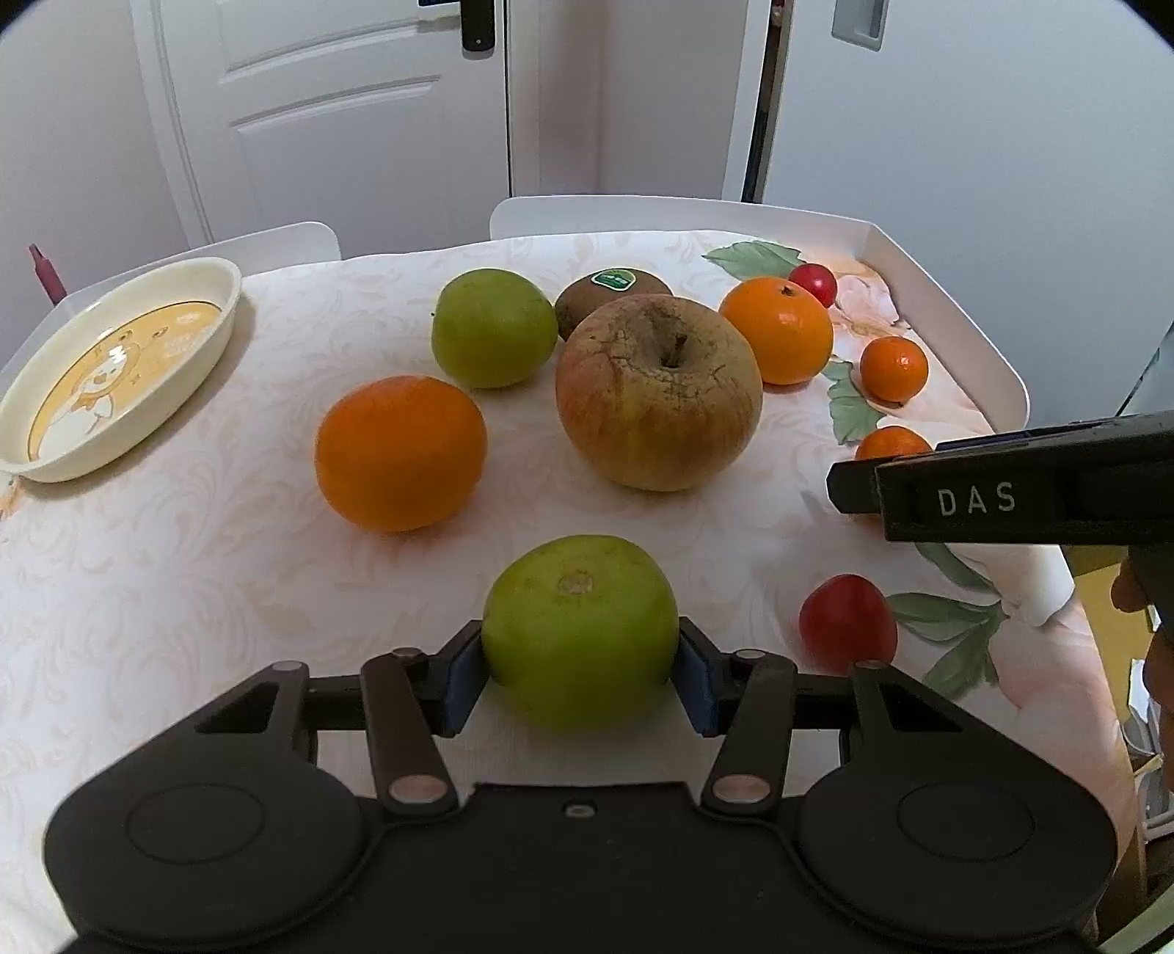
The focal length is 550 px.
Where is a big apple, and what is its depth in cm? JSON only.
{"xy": [656, 392], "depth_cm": 16.5}
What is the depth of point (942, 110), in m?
0.298
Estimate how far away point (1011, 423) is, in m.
0.222
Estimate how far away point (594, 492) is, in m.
0.207
